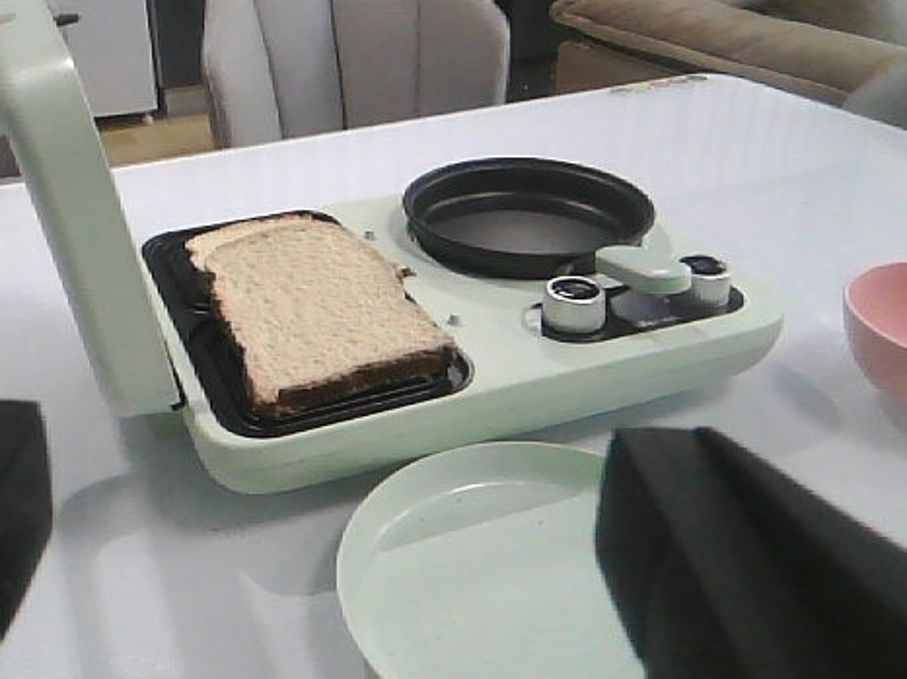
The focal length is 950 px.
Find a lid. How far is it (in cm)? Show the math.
Pixel: (43, 107)
Endpoints: (37, 211), (113, 184)
Size in pixels = sqrt((113 - 37)^2 + (211 - 184)^2) = 81 px
Physical size ≈ 3.0 cm
Depth = focal length * physical size / size in pixels = 950 * 3.0 / 81 = 35.2 cm
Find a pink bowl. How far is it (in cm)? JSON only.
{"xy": [896, 302], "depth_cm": 58.6}
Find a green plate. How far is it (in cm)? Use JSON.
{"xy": [475, 604], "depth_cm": 42.5}
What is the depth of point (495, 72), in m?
1.443
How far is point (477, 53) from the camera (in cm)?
144.8
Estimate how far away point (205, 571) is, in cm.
45.4
